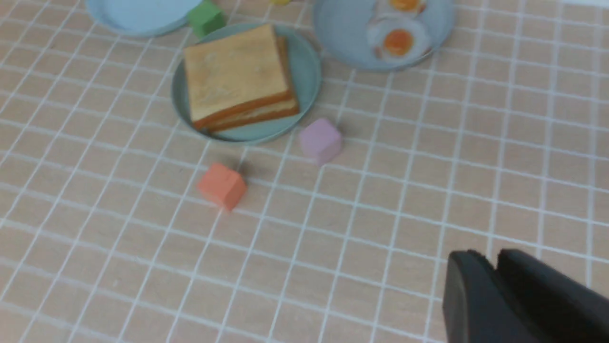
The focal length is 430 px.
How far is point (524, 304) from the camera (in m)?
0.091
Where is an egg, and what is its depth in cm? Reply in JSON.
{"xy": [398, 36], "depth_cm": 56.1}
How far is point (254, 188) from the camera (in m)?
0.495
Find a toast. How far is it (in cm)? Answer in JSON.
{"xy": [238, 81], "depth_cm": 50.7}
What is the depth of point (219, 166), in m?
0.471
